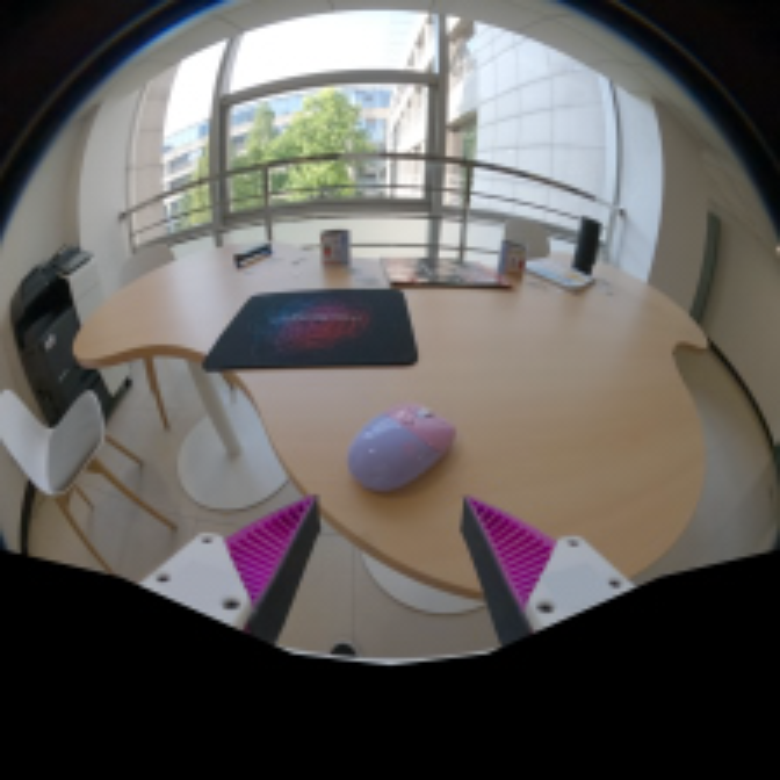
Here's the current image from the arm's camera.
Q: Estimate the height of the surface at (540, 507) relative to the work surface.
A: 0.00 m
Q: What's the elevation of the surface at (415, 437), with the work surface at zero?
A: 0.03 m
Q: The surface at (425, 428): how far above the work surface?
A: 0.03 m
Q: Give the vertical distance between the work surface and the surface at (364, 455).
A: 0.03 m
